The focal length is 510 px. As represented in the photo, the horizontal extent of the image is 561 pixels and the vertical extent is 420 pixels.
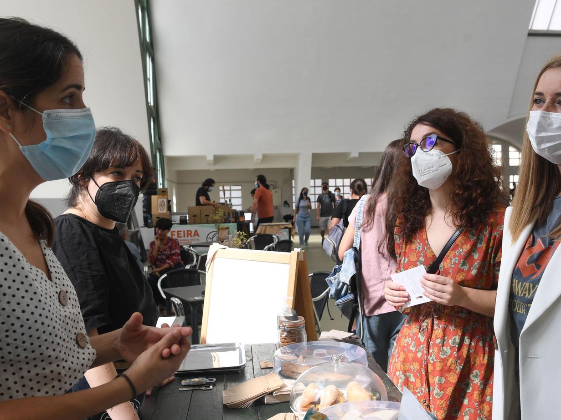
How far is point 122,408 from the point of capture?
48.4 inches

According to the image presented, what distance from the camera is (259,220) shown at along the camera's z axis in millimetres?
10806

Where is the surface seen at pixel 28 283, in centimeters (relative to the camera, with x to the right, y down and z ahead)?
(-42, 13, 87)

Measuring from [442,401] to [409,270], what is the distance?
466 millimetres

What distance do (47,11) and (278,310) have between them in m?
7.33

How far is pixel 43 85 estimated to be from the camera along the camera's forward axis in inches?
37.2

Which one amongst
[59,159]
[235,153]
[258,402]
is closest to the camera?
[59,159]

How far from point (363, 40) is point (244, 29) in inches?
115

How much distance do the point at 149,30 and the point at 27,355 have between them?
12637 mm

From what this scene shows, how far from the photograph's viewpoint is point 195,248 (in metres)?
7.74

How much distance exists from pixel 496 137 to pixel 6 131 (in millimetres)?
17239

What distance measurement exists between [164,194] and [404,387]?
7538mm

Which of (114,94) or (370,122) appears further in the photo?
(370,122)

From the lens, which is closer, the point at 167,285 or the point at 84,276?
the point at 84,276

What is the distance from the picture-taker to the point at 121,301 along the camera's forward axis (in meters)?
1.74

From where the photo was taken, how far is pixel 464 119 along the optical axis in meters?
2.06

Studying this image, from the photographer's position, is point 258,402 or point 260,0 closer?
point 258,402

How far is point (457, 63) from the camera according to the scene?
1339 centimetres

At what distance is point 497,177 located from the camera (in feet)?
6.56

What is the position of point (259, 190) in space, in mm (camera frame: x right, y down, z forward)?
(-422, -393, 10607)

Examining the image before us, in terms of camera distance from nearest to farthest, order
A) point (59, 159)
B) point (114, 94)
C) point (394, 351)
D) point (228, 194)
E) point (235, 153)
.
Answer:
point (59, 159)
point (394, 351)
point (114, 94)
point (235, 153)
point (228, 194)

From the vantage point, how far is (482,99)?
1390 centimetres

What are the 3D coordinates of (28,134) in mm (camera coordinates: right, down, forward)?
(-444, -131, 931)
